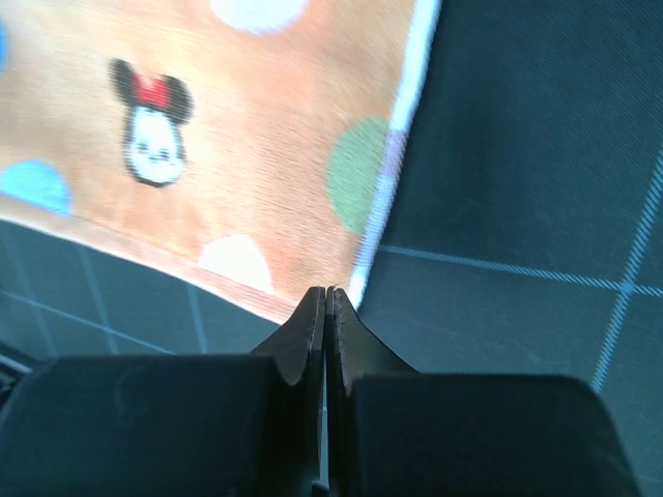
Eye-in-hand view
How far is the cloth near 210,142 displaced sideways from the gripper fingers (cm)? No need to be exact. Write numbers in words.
six centimetres left
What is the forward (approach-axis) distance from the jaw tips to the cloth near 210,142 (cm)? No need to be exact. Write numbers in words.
eight centimetres
